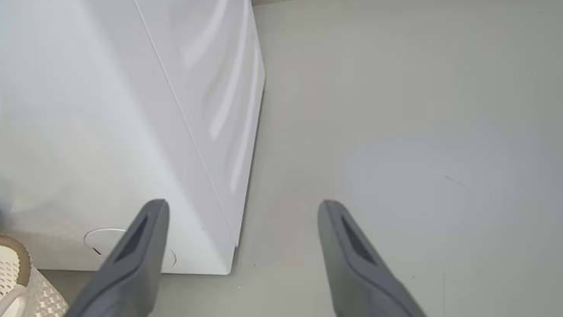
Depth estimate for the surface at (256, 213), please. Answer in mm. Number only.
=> 494
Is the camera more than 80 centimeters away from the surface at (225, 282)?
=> no
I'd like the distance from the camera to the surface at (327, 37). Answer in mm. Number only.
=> 750
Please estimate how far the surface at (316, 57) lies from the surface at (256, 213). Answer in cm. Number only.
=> 34.9
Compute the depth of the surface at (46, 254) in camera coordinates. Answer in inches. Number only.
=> 16.9
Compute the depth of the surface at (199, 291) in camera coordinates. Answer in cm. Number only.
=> 43.2
